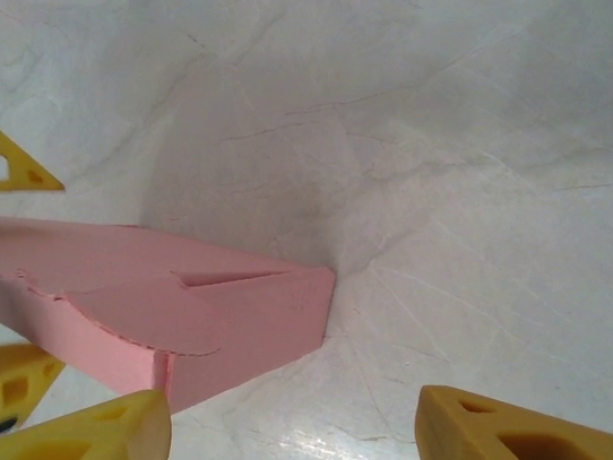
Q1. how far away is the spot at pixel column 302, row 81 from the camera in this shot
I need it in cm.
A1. That's 23.8 cm.

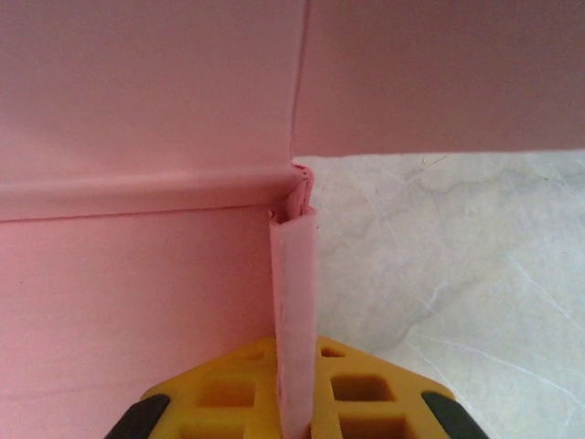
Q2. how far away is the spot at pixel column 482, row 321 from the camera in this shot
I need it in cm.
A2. That's 10.2 cm.

